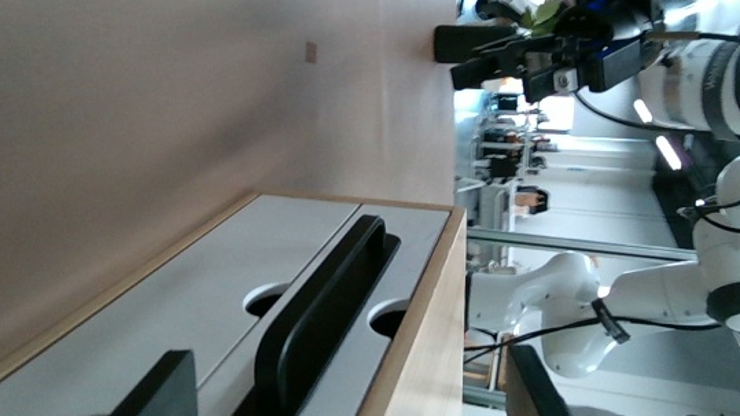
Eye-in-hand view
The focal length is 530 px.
1. hand lined up w/ the handle at (321,323) to within 21 mm?
Nope
2. Please estimate how far the handle at (321,323) lies ahead of the gripper tips along its pointing axis. Measure in mm.
130 mm
